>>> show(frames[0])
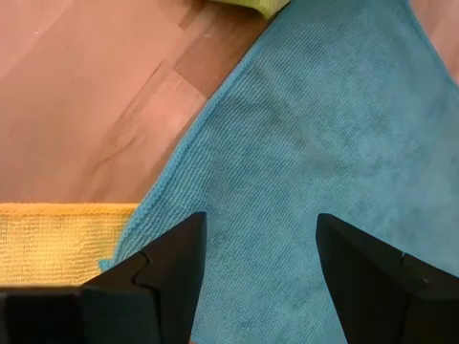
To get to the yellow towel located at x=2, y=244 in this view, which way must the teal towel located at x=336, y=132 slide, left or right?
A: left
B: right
A: left
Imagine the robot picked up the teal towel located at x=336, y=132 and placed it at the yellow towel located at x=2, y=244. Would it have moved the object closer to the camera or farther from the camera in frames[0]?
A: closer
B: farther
A: closer
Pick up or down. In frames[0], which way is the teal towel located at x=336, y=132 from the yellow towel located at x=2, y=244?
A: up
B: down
A: up
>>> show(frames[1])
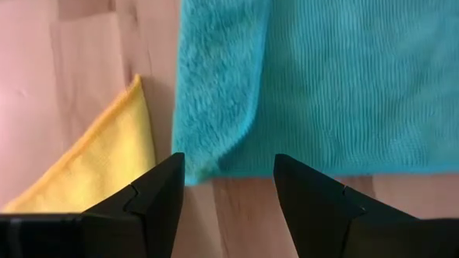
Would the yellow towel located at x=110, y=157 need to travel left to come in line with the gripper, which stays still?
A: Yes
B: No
B: No
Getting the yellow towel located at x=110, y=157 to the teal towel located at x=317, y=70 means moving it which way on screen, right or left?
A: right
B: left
A: right
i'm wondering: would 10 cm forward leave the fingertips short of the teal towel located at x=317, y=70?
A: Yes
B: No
B: No
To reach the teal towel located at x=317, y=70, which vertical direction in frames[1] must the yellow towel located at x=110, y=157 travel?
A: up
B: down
A: up
